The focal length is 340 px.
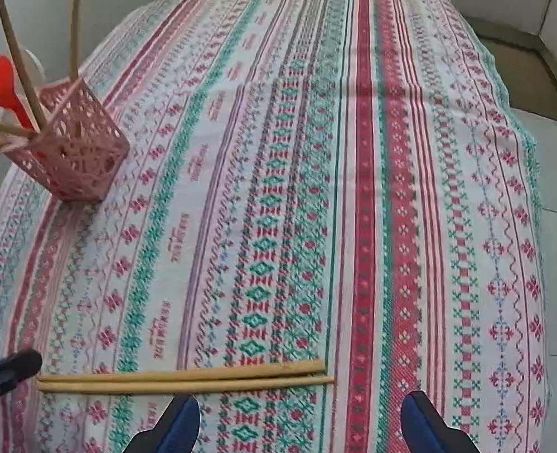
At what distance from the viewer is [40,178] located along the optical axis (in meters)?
0.27

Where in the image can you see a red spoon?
[5, 86]

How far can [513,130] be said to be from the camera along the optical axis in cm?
25.3

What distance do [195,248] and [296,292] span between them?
3.29 inches

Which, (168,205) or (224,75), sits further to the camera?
(224,75)

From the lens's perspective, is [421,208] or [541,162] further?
[541,162]

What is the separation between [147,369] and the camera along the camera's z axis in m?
0.21

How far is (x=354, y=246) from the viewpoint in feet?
0.75

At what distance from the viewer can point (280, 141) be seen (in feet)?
0.94

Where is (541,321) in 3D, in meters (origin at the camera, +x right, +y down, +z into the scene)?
(0.182, 0.055, 0.180)

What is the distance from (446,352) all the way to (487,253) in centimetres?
7.8

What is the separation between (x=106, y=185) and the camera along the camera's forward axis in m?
0.30

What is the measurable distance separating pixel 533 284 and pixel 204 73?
1.269 ft

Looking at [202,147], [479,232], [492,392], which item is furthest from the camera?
[202,147]

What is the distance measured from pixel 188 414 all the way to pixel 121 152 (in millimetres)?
287

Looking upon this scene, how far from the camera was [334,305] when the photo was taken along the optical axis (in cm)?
21.1

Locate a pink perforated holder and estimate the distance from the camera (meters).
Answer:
[77,150], 0.256 meters

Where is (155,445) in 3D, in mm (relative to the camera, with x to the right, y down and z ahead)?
(-34, 56, 73)

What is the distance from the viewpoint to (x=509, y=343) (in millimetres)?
175
